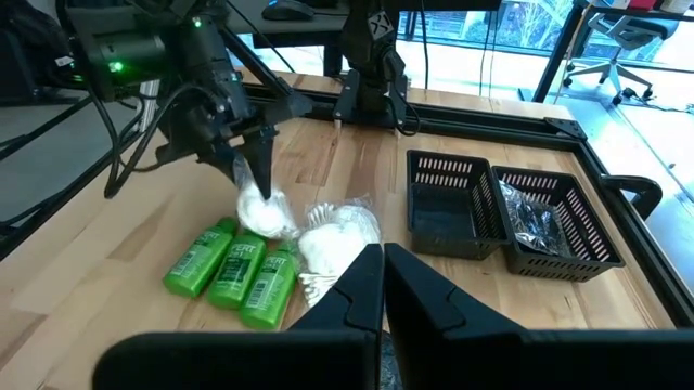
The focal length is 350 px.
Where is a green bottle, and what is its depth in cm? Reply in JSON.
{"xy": [187, 280], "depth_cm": 34.7}
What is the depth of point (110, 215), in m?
0.432
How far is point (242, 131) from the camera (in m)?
0.357
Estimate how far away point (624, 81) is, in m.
3.025
